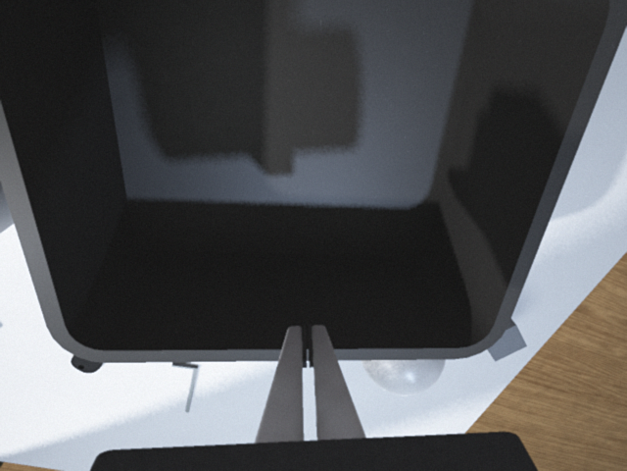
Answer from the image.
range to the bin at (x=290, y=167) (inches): 8.7
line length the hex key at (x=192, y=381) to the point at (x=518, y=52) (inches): 11.4
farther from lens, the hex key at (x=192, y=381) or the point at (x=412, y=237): hex key at (x=192, y=381)
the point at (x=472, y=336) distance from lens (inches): 7.3
